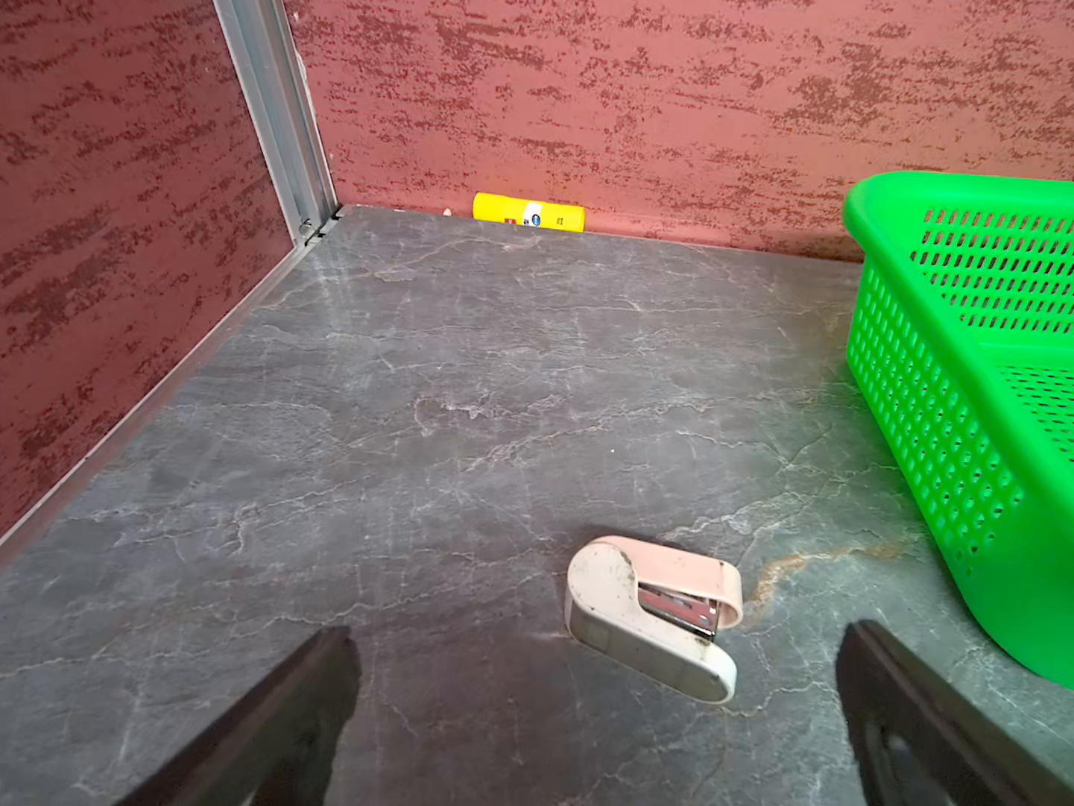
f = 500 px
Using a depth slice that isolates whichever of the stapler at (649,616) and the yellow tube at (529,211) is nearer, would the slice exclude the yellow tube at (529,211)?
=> yes
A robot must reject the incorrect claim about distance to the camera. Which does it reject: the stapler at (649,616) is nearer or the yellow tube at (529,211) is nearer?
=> the yellow tube is nearer
